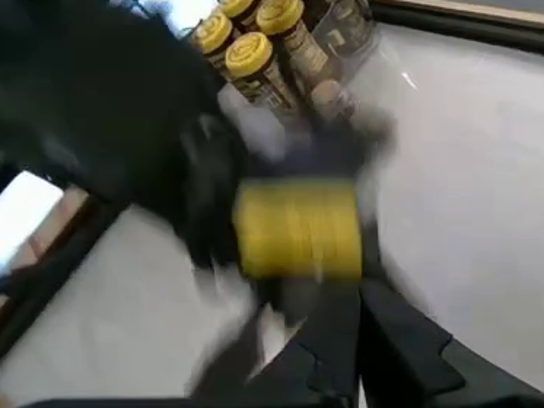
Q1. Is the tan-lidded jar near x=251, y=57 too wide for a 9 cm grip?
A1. no

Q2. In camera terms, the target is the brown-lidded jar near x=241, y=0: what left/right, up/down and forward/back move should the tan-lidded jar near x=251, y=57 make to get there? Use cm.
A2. left by 2.1, up by 8.7 and forward by 6.8

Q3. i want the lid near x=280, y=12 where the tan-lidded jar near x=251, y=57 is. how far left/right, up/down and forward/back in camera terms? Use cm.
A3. left by 2.7, down by 4.8 and back by 0.9

